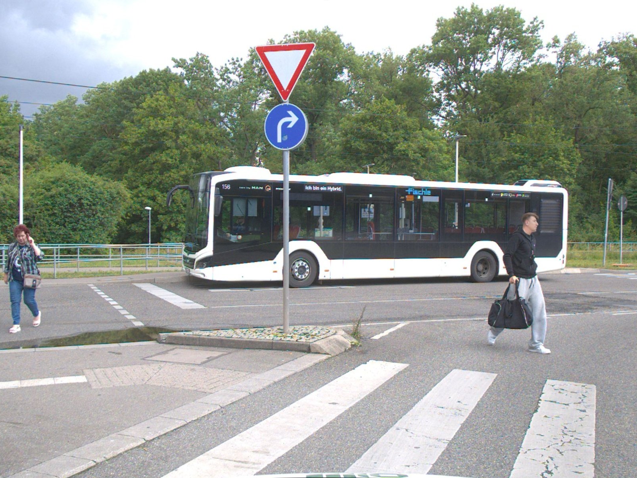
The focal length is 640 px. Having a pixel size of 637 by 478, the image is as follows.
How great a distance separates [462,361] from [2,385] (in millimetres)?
4939

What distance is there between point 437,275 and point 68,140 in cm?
6227

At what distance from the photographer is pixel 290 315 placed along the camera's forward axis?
11468 millimetres

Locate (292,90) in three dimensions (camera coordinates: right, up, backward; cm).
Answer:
(-36, 190, -862)

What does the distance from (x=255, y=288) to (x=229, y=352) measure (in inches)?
347

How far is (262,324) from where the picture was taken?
1052 centimetres

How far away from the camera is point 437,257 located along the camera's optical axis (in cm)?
1869

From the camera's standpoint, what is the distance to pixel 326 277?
17.4 metres

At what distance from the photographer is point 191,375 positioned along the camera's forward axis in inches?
262

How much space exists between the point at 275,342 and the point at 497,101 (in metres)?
75.3

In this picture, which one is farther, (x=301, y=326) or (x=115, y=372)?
(x=301, y=326)

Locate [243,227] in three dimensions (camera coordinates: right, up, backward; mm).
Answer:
(-1961, 280, -16691)

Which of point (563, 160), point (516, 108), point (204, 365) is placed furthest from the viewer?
point (516, 108)

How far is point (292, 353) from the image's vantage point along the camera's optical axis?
7.99 metres

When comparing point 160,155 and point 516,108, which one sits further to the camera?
point 516,108

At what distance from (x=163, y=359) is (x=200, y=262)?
8.89 meters

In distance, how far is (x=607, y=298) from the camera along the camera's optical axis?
49.5 ft

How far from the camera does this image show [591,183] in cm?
7221

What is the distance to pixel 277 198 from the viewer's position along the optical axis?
16800 millimetres

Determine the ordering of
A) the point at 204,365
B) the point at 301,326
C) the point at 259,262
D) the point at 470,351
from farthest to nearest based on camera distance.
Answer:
the point at 259,262
the point at 301,326
the point at 470,351
the point at 204,365

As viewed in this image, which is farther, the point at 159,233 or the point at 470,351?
the point at 159,233

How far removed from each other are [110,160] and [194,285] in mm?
54503

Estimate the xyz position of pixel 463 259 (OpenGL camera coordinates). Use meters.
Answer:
(4.33, -0.60, -19.14)
